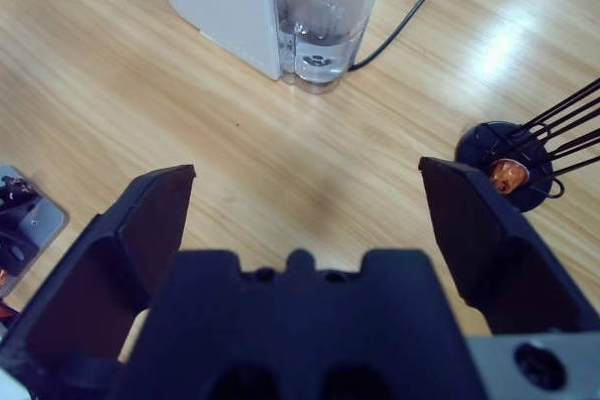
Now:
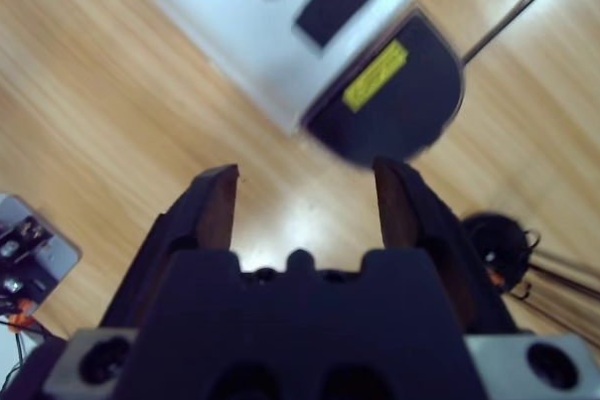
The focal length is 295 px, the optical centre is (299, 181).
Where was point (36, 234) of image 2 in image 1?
[24, 189]
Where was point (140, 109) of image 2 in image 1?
[138, 75]
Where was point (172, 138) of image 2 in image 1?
[167, 95]
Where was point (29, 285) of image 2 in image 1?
[6, 252]
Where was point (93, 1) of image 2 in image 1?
[103, 3]
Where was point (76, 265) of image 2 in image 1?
[61, 231]
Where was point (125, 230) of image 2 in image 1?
[117, 187]
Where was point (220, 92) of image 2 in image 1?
[210, 53]
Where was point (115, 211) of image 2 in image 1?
[108, 169]
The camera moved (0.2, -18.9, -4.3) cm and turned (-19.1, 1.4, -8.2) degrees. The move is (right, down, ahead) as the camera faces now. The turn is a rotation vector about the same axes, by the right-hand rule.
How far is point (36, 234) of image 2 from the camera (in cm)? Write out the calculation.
Same point in image 1: (24, 189)
Lens distortion: small
Corrected for the turn = (24, 189) rotated by (19.1, -1.4, 8.2) degrees = (-2, 42)
Disparity in y = 42 - 234 = -192 px
Pixels from centre = 42 - 181 = -139 px
Depth = (focal length · move down - pixels from centre · move ahead) / disparity = (295 · (-18.9) - (-139) · (-4.3)) / (-192) = (-5575.5 - 597.7) / (-192) = -6173.2 / (-192) = 32.2 cm
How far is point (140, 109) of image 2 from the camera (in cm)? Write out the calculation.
Same point in image 1: (138, 75)
Lens distortion: small
Corrected for the turn = (138, 75) rotated by (19.1, -1.4, 8.2) degrees = (119, -90)
Disparity in y = -90 - 109 = -199 px
Pixels from centre = -90 - 181 = -271 px
Depth = (focal length · move down - pixels from centre · move ahead) / disparity = (295 · (-18.9) - (-271) · (-4.3)) / (-199) = (-5575.5 - 1165.3) / (-199) = -6740.8 / (-199) = 33.9 cm
